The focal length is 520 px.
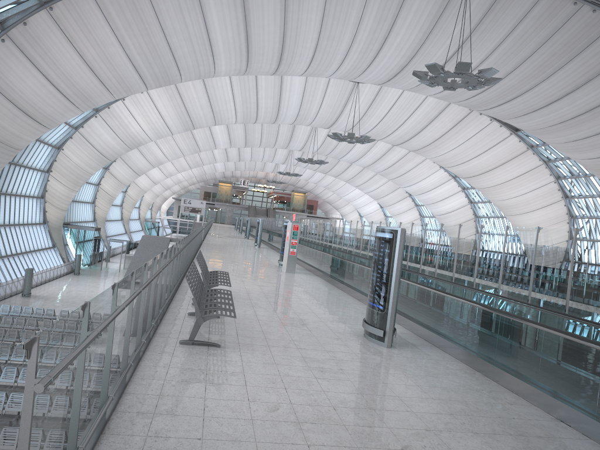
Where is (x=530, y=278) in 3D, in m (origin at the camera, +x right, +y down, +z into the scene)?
(3.97, 0.92, 8.96)

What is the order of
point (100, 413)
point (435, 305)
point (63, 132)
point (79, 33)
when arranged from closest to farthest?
point (100, 413) → point (435, 305) → point (79, 33) → point (63, 132)

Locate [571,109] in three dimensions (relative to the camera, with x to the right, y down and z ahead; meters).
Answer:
(16.87, -7.15, 32.29)

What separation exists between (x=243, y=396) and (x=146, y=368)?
1.23m

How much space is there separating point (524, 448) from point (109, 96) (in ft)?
101

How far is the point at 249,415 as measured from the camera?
4606 mm

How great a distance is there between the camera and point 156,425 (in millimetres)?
4154

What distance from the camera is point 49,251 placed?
45.1 m

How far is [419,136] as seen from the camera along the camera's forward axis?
49.7 metres

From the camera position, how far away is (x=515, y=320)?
21.9 feet

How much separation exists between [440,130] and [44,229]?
36.5 metres

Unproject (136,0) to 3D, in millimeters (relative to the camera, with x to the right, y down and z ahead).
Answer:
(-7693, -10566, 24497)

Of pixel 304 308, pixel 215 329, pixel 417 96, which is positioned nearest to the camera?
pixel 215 329

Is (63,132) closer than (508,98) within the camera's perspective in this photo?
No

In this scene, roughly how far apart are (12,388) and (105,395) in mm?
15113

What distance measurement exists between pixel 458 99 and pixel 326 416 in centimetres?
3424

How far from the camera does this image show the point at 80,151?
44.4 m

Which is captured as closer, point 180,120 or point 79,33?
point 79,33

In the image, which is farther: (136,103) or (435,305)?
(136,103)

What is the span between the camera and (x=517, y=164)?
1925 inches

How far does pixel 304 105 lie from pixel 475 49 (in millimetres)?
19988

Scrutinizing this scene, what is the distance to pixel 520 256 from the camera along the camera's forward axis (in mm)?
9403

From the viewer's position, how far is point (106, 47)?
26.3 metres
